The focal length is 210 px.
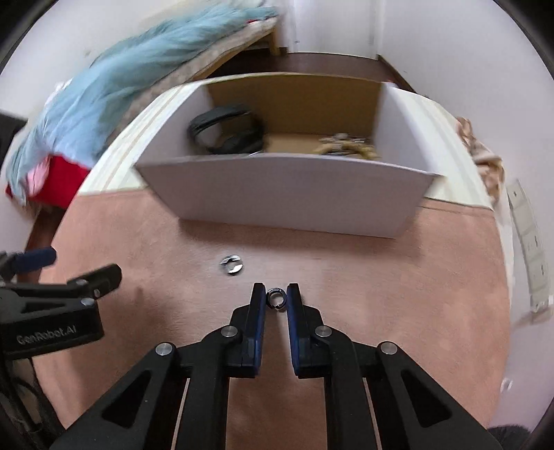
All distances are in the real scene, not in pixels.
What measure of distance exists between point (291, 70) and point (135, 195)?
1.717m

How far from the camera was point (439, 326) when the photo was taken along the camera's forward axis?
0.354ft

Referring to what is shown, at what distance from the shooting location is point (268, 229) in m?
0.159

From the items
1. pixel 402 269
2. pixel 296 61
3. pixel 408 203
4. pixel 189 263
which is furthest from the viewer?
pixel 296 61

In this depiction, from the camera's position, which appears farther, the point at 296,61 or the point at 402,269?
the point at 296,61

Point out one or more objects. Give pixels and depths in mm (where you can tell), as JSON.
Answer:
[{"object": "small dark metal ring", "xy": [276, 298]}, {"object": "white cardboard box", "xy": [287, 194], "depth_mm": 123}]

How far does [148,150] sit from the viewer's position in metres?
0.121

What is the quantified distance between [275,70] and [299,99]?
1.678 metres

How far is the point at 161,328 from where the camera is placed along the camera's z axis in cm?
13.0

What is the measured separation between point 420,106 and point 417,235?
254 mm

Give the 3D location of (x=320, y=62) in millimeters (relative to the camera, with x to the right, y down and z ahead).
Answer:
(403, -1546, 1412)

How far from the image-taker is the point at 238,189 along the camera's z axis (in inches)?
4.93

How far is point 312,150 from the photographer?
0.625 feet

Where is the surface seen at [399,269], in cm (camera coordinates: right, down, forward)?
(8.8, 2.4, 13.2)

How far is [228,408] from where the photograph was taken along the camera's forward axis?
0.101 metres

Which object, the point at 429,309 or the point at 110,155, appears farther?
the point at 110,155

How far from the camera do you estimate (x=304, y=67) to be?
4.431 feet

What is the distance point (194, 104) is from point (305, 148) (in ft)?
0.378
